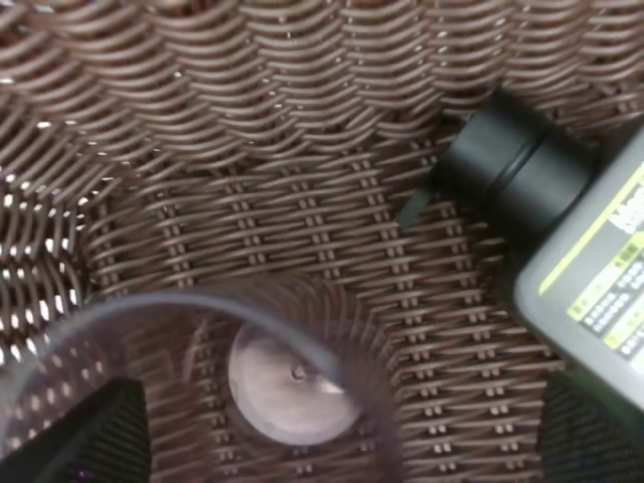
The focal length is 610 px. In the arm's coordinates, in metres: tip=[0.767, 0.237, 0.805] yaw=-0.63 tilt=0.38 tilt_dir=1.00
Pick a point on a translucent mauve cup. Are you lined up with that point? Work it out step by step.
Translucent mauve cup: pixel (292, 380)
Spot straight below the gripper: (342, 332)
Gap right in the image: about -0.017 m
Gap up in the image: about -0.016 m
Image right, in the arm's axes = (cos(yaw), sin(yaw)) = (cos(-0.63), sin(-0.63)) = (0.808, -0.589)
Image up, in the arm's axes = (-sin(yaw), cos(yaw)) = (0.589, 0.808)
Move = gap right * image right + gap up * image up = -0.017 * (0.808, -0.589) + (-0.016) * (0.589, 0.808) = (-0.023, -0.003) m
Goal = tip + move = (0.767, 0.237) + (-0.023, -0.003) = (0.744, 0.234) m
Length of the move = sqrt((-0.023)^2 + (-0.003)^2) = 0.023 m
Lined up (within 0.02 m)? 0.023 >= 0.02, so no
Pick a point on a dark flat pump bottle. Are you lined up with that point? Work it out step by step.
Dark flat pump bottle: pixel (588, 272)
Spot straight below the gripper: (342, 332)
Gap right in the image: about 0.058 m
Gap up in the image: about 0.022 m
Image right, in the arm's axes = (cos(yaw), sin(yaw)) = (cos(-0.63), sin(-0.63)) = (0.808, -0.589)
Image up, in the arm's axes = (-sin(yaw), cos(yaw)) = (0.589, 0.808)
Move = gap right * image right + gap up * image up = 0.058 * (0.808, -0.589) + 0.022 * (0.589, 0.808) = (0.060, -0.016) m
Goal = tip + move = (0.767, 0.237) + (0.060, -0.016) = (0.827, 0.221) m
Length of the move = sqrt(0.060^2 + (-0.016)^2) = 0.062 m
Lined up (within 0.02 m)? 0.062 >= 0.02, so no
